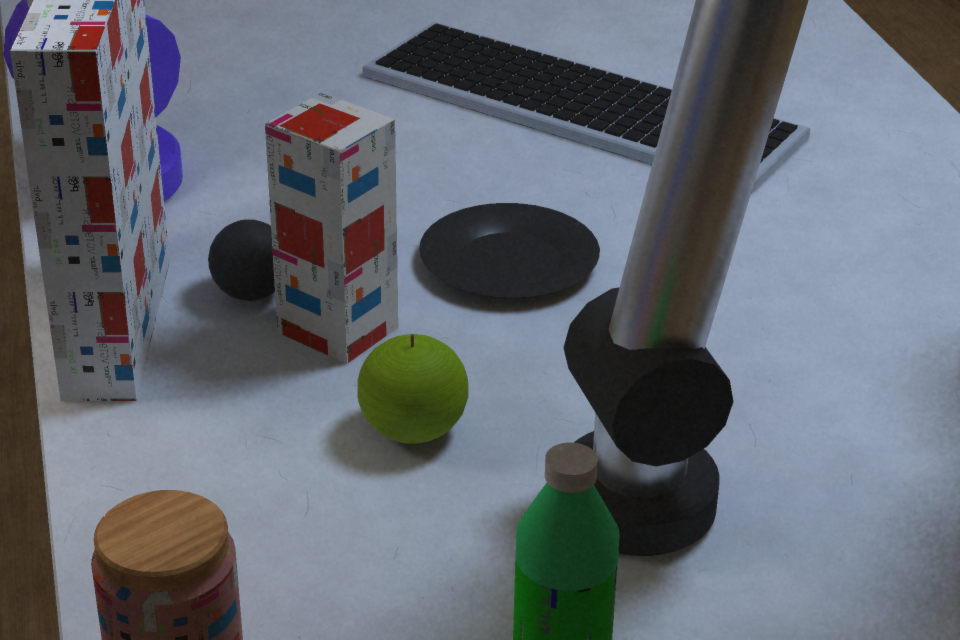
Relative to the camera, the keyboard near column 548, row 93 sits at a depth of six feet.
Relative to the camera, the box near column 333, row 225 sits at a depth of four feet.
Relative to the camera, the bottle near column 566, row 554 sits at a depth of three feet.
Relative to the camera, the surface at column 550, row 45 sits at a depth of six feet.
